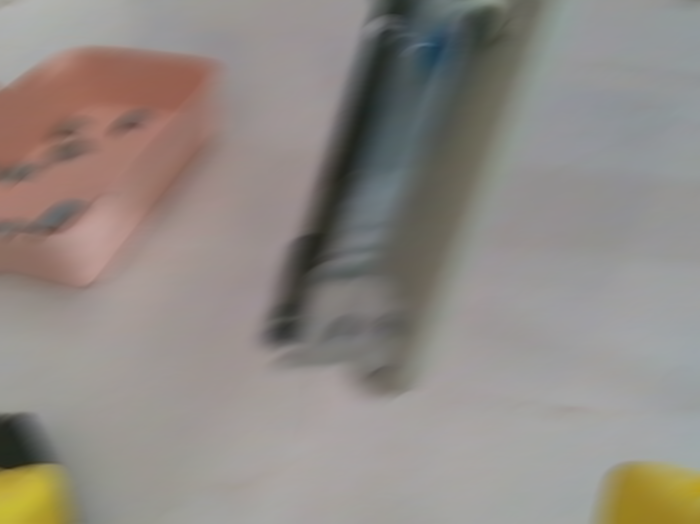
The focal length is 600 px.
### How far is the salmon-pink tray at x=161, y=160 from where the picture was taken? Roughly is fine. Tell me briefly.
Somewhere near 0.35m.

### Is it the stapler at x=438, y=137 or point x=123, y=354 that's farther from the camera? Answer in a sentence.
The more distant is point x=123, y=354.

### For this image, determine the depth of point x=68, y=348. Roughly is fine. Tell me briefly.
About 0.29m from the camera.

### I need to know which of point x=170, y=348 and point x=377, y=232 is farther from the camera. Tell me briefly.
Point x=170, y=348, I'd say.

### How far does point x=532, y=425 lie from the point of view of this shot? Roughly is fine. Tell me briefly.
Maybe 0.25m.

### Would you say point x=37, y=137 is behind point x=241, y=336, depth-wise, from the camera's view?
yes

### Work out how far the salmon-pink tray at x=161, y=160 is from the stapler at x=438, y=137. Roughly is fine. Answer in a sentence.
That's roughly 0.24m.

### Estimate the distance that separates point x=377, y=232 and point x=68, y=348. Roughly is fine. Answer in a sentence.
My estimate is 0.21m.

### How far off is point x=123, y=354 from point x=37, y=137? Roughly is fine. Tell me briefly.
roughly 0.21m

